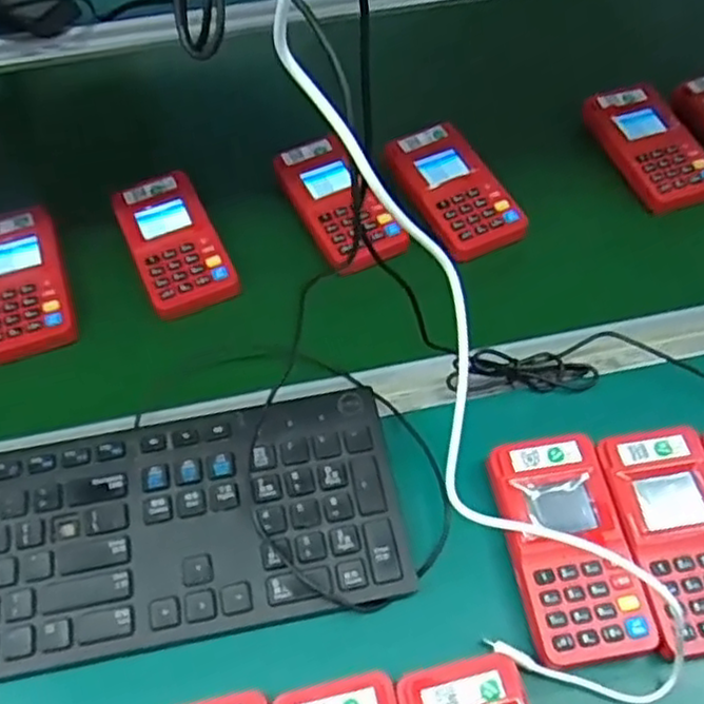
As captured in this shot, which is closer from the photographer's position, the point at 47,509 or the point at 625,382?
the point at 47,509

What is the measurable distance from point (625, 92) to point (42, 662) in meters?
0.579

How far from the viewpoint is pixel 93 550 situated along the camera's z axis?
1.330 feet

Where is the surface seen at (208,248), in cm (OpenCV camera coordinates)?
(-10.4, -7.5, 53.2)

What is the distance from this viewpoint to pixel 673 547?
394 mm

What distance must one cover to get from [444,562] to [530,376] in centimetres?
13.1

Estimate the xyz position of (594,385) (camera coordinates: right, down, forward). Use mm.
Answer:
(154, 21, 470)

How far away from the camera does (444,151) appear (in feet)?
1.906

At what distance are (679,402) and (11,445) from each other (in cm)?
41.0

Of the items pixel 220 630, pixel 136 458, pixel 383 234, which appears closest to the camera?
pixel 220 630

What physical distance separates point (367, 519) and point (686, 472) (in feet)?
0.594

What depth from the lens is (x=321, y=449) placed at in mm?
432

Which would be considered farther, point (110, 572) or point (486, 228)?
point (486, 228)

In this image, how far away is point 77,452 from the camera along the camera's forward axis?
43.3cm

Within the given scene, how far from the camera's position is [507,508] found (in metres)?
0.412

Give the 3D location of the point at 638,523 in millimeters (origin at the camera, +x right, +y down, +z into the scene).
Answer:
(156, 93, 402)

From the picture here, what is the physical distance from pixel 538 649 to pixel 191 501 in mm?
204

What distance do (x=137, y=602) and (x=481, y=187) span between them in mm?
372

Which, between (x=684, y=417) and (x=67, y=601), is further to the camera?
(x=684, y=417)

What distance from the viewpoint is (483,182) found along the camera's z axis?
561 mm

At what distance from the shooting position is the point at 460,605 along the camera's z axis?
0.402m

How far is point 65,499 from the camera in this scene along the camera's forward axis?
1.378 feet

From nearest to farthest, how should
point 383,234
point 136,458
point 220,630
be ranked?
point 220,630 → point 136,458 → point 383,234
